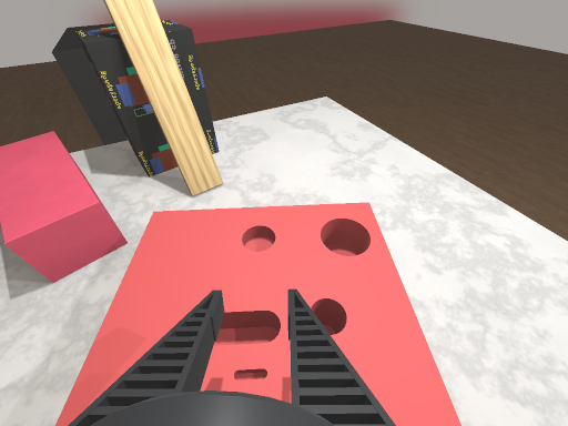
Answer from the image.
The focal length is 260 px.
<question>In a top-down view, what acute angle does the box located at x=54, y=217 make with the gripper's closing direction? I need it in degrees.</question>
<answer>47°</answer>
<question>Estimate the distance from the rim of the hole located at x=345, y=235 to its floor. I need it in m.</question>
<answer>0.04 metres</answer>
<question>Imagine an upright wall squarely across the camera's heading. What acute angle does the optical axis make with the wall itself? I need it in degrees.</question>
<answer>45°</answer>
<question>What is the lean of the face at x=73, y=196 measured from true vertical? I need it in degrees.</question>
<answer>90°</answer>
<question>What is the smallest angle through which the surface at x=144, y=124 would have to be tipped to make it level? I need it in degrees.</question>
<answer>90°</answer>
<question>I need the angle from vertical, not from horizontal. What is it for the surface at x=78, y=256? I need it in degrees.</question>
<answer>0°</answer>
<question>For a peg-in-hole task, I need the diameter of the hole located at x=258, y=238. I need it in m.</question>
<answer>0.03 metres</answer>
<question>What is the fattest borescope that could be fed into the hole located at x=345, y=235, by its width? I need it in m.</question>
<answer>0.04 metres</answer>
